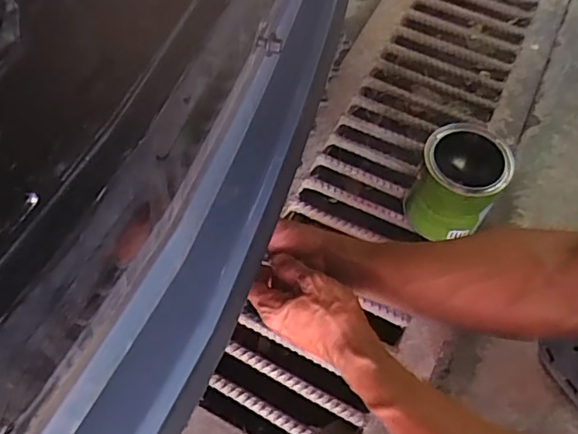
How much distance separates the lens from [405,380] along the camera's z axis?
0.411 metres

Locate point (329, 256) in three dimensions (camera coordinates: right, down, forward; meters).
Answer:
(0.040, 0.039, 0.524)

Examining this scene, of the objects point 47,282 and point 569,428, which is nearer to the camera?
point 47,282

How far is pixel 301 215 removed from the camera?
0.793 m

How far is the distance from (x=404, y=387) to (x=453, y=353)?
295 millimetres

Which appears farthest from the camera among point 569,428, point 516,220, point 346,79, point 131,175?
point 346,79

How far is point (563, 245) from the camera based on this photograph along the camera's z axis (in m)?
0.400

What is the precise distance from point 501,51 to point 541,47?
0.282 ft

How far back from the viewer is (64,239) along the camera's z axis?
19.5cm

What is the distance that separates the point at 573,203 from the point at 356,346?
51.2 centimetres

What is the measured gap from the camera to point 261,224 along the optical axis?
0.509 meters

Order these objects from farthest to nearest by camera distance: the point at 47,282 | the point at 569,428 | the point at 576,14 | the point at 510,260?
the point at 576,14 > the point at 569,428 > the point at 510,260 > the point at 47,282

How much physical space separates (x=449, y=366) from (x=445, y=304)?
10.29 inches

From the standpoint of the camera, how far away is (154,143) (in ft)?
0.735

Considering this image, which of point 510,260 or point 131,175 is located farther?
point 510,260

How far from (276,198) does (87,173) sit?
0.328m

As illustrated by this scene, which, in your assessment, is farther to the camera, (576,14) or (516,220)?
(576,14)

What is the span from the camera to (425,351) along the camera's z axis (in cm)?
67.5

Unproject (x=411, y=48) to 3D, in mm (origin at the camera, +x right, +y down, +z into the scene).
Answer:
(224, -310, 976)

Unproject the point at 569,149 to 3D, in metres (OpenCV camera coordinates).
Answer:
(0.440, -0.105, 0.832)

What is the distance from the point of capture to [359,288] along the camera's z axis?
50.9 centimetres

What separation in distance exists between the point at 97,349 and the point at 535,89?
2.899 feet

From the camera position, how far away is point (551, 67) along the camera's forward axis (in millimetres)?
941
